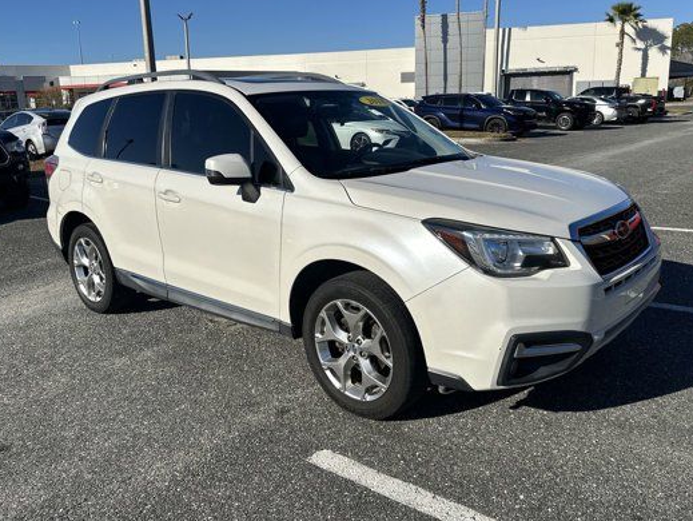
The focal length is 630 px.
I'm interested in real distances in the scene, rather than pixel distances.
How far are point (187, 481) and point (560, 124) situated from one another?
89.5 ft

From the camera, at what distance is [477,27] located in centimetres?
4958

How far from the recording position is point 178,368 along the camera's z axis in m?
4.05

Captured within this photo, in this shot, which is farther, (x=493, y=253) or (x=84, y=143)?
(x=84, y=143)

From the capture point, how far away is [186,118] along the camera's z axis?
411 centimetres

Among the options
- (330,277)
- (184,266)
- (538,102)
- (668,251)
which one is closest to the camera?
(330,277)

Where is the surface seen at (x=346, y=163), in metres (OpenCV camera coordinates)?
(0.00, -0.55, 3.61)

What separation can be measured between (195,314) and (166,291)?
703mm

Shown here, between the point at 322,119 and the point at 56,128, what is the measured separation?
14969 mm

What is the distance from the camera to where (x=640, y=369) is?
3.80 metres

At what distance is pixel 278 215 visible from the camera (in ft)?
11.3

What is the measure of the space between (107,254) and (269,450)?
239 cm

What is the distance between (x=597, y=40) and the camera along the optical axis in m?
48.9

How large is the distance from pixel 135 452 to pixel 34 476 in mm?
448

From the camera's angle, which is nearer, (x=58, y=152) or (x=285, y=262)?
(x=285, y=262)

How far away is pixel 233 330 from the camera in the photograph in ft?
15.2

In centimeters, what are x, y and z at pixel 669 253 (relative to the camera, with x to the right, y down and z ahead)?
(320, -7, 629)

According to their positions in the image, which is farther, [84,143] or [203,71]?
[84,143]

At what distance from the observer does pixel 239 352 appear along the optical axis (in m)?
4.26

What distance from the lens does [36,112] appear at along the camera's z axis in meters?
17.2

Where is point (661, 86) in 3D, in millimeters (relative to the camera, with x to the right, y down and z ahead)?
(24048, -13306, 48073)

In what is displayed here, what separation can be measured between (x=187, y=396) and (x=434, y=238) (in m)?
1.78

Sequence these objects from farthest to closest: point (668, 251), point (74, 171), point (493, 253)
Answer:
1. point (668, 251)
2. point (74, 171)
3. point (493, 253)
